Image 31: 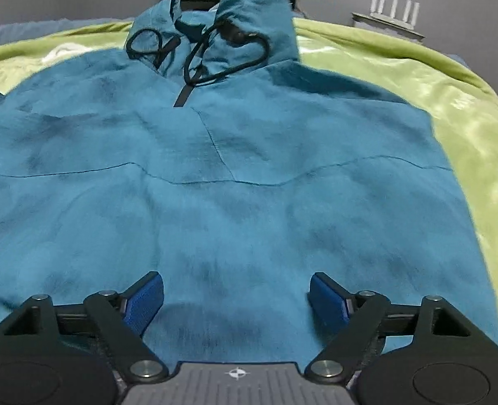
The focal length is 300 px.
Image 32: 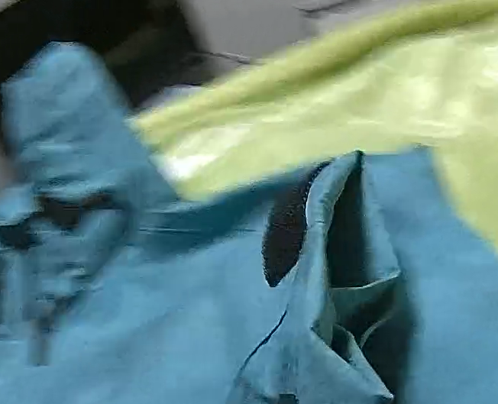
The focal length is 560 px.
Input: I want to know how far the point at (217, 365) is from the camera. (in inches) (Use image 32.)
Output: Approximately 10.9 inches.
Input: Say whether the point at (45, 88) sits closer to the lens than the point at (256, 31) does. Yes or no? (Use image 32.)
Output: yes
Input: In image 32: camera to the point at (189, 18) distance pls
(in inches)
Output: Roughly 68.9 inches.
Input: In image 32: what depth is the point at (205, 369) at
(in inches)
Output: It's about 11.0 inches away.
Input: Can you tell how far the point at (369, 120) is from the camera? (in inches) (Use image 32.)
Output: I'd say 20.1 inches.
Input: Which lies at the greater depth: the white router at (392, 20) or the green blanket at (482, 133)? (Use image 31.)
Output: The white router sits farther back.
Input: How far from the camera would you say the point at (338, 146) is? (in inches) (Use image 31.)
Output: Approximately 10.5 inches.
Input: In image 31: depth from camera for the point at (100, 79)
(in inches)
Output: Around 13.9 inches.
